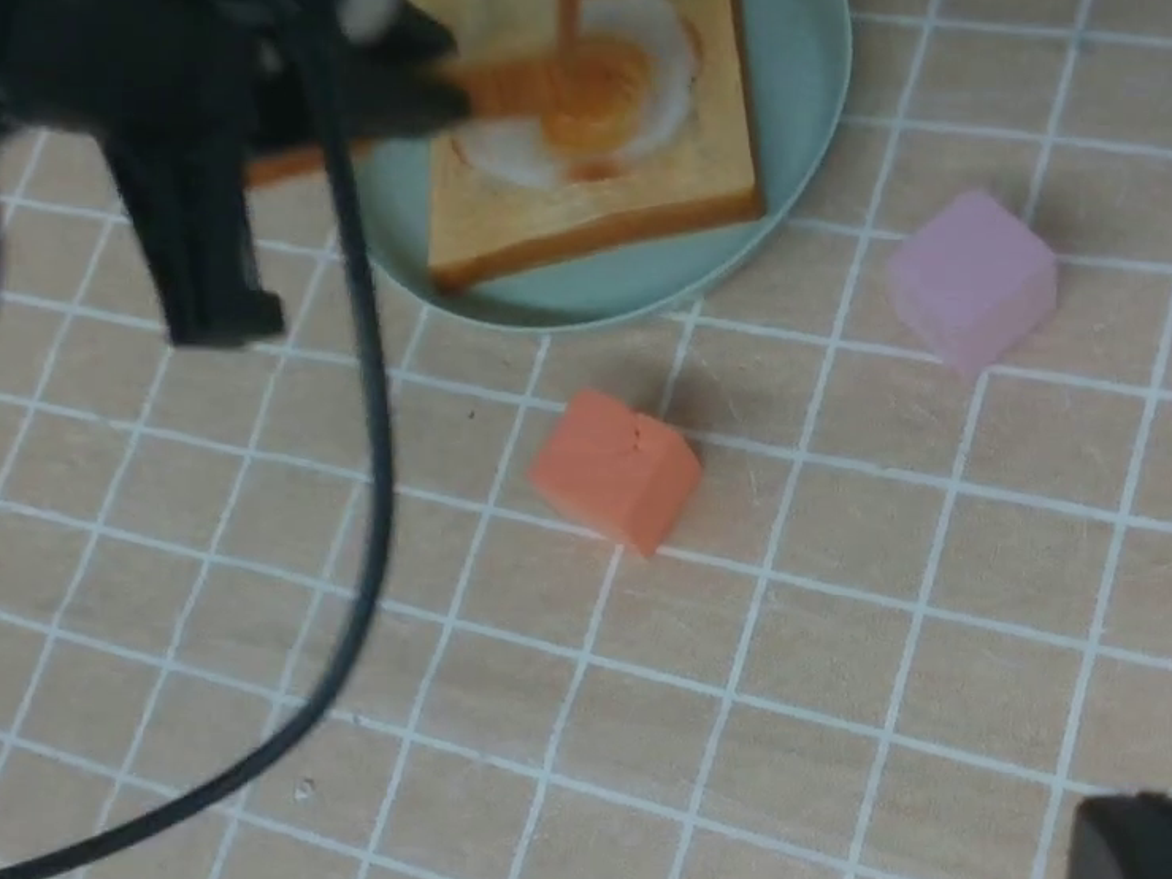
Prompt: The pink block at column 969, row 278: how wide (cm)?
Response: around 4.4cm

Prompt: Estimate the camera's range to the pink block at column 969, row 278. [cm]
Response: around 41.6cm

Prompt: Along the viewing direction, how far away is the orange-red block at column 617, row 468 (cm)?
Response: around 42.8cm

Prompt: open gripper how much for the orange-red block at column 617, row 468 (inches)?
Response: around 1.9in

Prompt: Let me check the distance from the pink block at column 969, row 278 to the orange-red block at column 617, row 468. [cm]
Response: around 11.6cm

